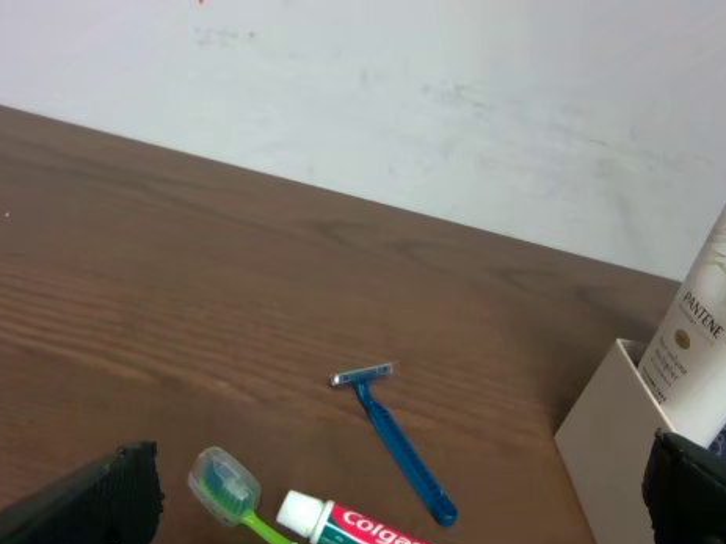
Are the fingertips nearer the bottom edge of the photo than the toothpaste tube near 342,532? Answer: no
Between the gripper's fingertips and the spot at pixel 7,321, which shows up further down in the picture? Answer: the gripper's fingertips
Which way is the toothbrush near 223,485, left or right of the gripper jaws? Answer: left
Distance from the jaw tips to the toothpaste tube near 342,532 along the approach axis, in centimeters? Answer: 9.4
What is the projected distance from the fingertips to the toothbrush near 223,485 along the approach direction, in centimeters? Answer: 10.7
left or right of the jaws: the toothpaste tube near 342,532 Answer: left
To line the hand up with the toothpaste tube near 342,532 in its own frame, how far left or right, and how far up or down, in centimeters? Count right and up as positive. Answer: [-2.3, -14.1]
